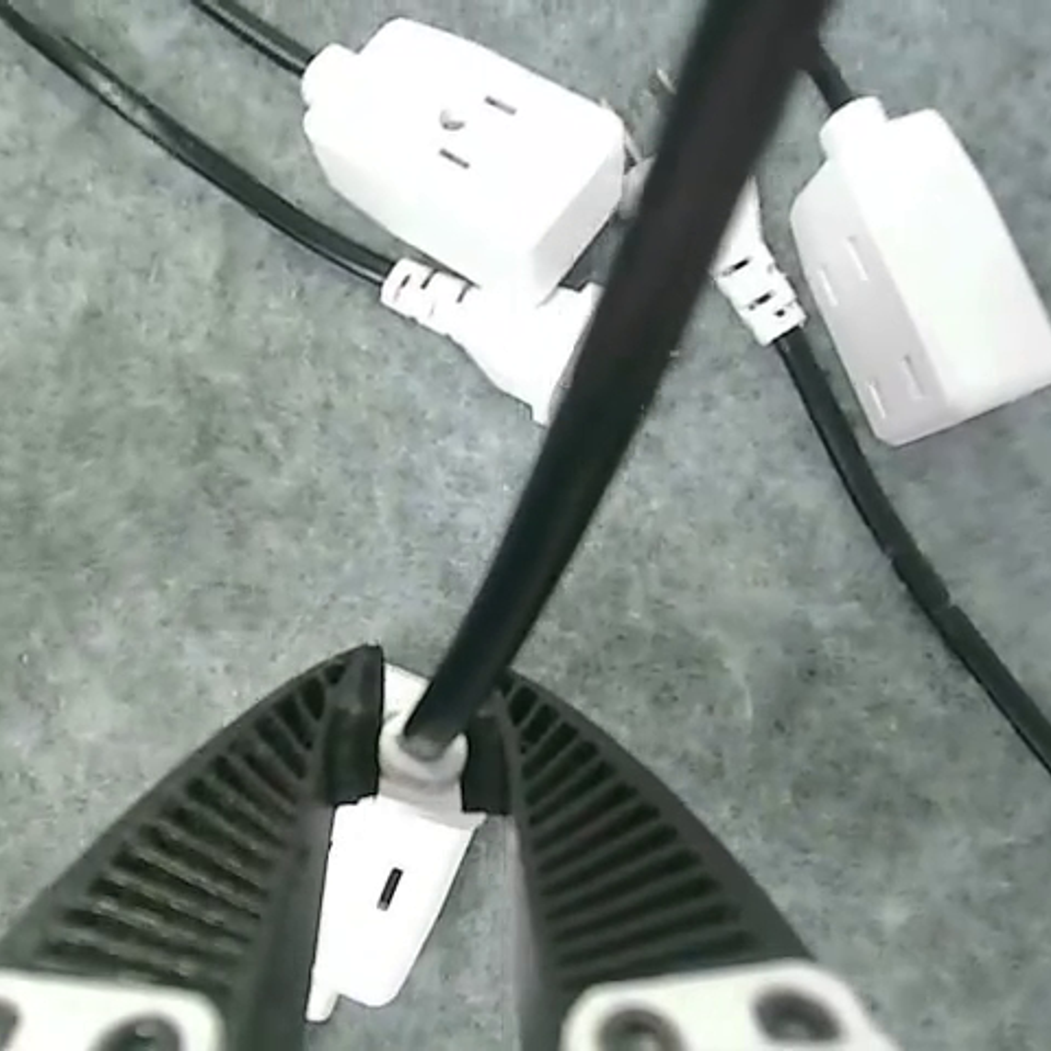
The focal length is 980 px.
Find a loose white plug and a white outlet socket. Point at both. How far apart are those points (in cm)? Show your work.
Loose white plug: pixel (502, 329), depth ≈ 17.3 cm
White outlet socket: pixel (458, 143), depth ≈ 16.2 cm
Gap across the image ≈ 2.9 cm
Depth gap = 17.3 - 16.2 = 1.1 cm
Total distance = sqrt(gap across the image^2 + depth gap^2) = sqrt(2.9^2 + 1.1^2) = 3.1 cm
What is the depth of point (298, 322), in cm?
18.4
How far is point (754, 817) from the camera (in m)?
0.178
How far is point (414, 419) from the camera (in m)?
0.183
